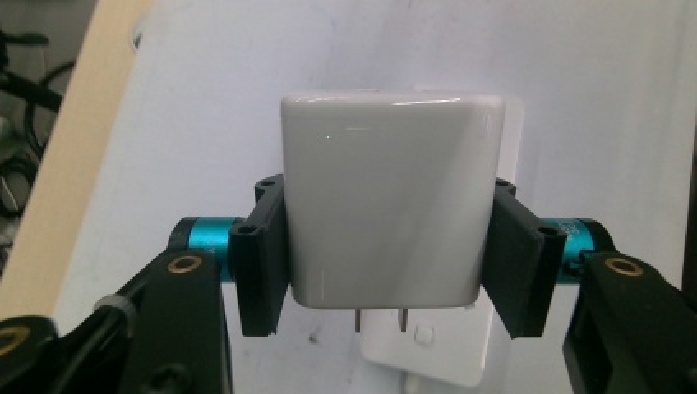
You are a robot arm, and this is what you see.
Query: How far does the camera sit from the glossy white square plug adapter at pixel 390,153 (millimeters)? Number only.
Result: 83
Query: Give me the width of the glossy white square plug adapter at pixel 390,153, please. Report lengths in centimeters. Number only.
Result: 5
